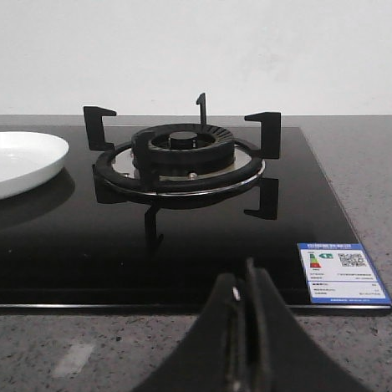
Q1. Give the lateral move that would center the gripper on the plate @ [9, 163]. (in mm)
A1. 250 left

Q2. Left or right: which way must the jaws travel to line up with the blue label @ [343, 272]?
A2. right

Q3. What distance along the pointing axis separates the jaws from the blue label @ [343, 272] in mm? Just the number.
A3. 136

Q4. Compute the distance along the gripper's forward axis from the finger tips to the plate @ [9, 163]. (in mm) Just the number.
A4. 330

